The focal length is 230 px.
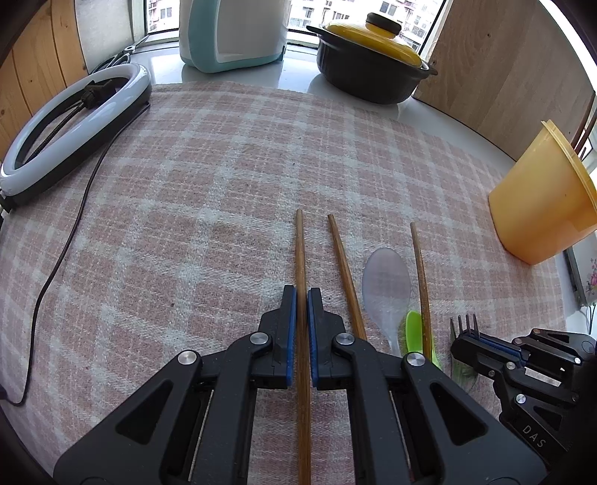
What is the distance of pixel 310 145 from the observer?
188mm

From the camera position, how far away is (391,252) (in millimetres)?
147

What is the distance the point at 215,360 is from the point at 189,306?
53 millimetres

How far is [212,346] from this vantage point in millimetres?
105

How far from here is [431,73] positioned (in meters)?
0.221

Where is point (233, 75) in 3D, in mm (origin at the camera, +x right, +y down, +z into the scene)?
(-86, -211, 240)

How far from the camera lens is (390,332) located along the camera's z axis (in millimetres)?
123

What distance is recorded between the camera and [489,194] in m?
0.221

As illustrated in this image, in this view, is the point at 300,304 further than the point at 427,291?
No

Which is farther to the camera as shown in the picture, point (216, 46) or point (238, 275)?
point (216, 46)

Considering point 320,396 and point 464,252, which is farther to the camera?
point 464,252

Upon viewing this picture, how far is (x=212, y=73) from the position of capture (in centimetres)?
23.5

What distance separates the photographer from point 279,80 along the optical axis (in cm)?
24.8

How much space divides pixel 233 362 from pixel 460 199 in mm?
253

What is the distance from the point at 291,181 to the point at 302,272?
7.0 cm

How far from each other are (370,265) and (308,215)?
0.172 feet

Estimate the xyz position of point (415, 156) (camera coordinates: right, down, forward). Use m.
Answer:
(0.127, -0.086, 0.217)
